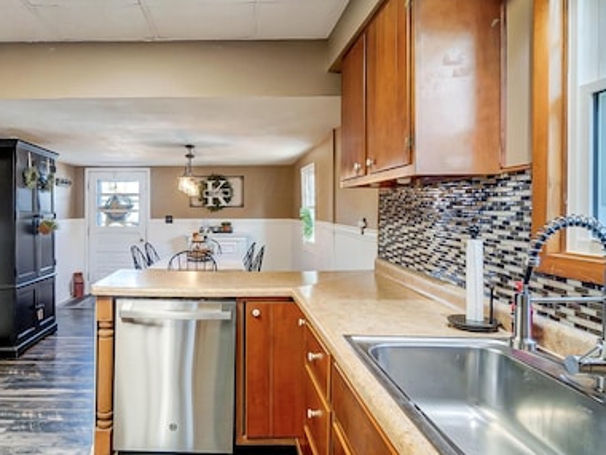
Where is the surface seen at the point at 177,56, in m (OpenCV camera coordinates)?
(-0.76, -1.03, 2.86)

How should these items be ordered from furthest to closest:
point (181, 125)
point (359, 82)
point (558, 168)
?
point (181, 125)
point (359, 82)
point (558, 168)

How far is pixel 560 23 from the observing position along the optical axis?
5.12 feet

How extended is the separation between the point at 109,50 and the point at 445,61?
6.59 feet

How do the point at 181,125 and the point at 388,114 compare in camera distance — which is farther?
the point at 181,125

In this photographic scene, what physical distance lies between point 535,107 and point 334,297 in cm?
112

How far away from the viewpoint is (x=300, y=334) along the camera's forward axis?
2.57 meters

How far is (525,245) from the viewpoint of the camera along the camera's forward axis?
1.78 m

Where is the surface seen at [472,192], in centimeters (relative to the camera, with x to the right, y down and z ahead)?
(66, -15, 211)

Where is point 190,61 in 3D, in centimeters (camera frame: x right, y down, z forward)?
(-68, -100, 287)

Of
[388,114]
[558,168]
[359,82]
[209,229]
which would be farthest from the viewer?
[209,229]

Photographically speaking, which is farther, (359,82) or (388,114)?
(359,82)

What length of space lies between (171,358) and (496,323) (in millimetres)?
1514

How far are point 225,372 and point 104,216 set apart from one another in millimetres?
5583

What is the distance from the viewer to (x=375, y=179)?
2.27 metres

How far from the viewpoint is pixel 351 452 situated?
56.8 inches

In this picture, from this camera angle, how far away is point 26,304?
169 inches

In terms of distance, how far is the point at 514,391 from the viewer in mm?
1526

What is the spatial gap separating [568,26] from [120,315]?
7.18ft

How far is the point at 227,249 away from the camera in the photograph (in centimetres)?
758

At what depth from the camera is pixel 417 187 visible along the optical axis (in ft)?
8.63

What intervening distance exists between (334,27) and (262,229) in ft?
17.1

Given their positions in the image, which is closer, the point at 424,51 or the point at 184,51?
the point at 424,51
